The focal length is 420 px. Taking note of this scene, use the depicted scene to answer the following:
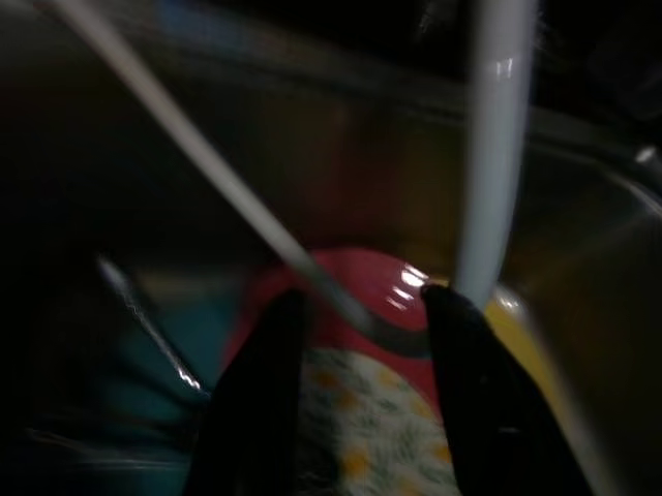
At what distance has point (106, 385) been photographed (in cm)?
25.6

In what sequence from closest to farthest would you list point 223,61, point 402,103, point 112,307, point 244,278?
1. point 223,61
2. point 402,103
3. point 112,307
4. point 244,278

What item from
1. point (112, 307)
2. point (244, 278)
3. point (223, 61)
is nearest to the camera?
point (223, 61)

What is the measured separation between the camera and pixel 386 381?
0.305 meters

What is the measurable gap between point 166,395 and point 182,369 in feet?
0.062

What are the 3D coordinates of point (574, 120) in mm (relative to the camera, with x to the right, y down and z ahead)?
(166, -87, 294)

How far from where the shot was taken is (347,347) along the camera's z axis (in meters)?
0.309

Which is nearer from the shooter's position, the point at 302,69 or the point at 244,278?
the point at 302,69

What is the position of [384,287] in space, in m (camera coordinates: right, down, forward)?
(0.039, 0.034, 0.338)

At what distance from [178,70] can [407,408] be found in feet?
0.837

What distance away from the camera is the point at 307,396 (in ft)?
0.938

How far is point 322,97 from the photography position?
0.215 m

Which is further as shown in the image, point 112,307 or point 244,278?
point 244,278

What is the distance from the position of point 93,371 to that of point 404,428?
206 millimetres

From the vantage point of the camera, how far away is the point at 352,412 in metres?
0.289

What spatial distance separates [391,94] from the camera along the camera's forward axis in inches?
8.81

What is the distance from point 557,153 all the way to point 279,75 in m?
0.211

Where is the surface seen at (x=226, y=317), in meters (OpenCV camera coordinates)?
(-0.079, 0.053, 0.305)

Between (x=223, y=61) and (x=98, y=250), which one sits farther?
(x=98, y=250)

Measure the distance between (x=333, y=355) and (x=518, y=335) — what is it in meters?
0.215

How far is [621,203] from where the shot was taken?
13.27 inches

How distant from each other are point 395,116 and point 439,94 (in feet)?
0.085

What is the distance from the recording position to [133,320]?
28.0 cm
